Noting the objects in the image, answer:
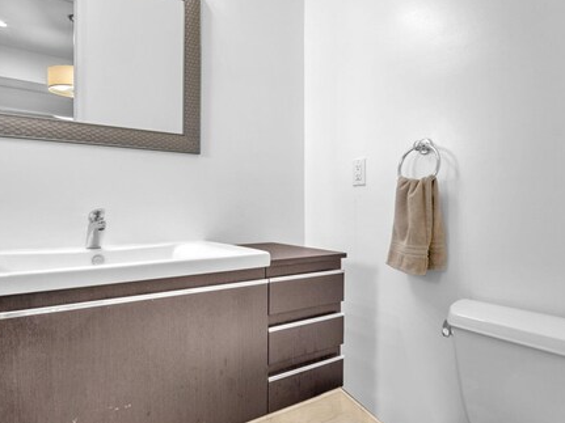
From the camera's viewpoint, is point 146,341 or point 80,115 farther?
point 80,115

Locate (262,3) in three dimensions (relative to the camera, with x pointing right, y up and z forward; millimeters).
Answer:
(-98, 972, 1809)

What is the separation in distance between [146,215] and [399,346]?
1102 millimetres

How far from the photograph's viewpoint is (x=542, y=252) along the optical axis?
1.12 metres

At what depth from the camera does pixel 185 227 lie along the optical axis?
5.09ft

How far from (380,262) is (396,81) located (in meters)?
0.71

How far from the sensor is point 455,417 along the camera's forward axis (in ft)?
4.30

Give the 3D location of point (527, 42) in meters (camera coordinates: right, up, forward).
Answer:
(0.69, 0.48, 1.14)

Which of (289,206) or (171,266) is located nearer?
(171,266)

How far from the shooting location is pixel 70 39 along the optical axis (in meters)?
1.29

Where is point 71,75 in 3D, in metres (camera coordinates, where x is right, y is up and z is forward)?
(-0.74, 0.47, 1.29)

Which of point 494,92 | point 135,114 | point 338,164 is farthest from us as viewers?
point 338,164

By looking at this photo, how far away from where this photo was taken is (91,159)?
1.33 m

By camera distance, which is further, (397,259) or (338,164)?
(338,164)

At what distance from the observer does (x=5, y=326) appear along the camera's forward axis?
2.59 ft

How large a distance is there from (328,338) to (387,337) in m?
0.29

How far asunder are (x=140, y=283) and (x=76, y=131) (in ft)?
2.19

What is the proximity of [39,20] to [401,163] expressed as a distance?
52.4 inches

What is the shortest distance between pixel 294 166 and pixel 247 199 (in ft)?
1.09

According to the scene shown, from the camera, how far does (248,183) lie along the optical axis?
1755mm

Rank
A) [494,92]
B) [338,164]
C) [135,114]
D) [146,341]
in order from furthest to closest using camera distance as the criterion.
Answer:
[338,164] → [135,114] → [494,92] → [146,341]

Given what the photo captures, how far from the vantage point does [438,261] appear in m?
1.32

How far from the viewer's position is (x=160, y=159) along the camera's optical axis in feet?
4.92
